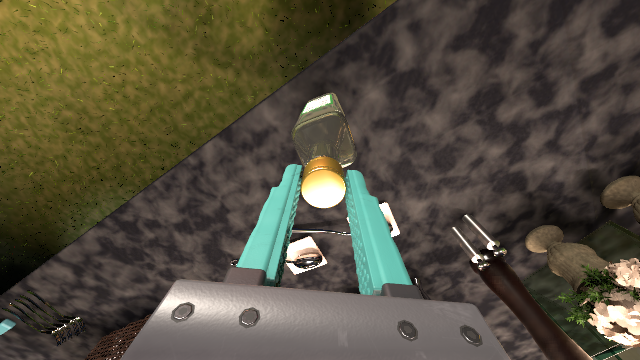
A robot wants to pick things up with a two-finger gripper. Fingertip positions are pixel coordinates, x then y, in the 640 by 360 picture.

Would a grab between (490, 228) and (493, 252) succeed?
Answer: Yes

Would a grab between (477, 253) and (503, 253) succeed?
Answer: No

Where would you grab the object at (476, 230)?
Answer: [[479, 247], [500, 235]]

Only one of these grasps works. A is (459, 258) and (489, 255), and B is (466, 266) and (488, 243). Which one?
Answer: A

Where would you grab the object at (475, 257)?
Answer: [[464, 260], [485, 249]]

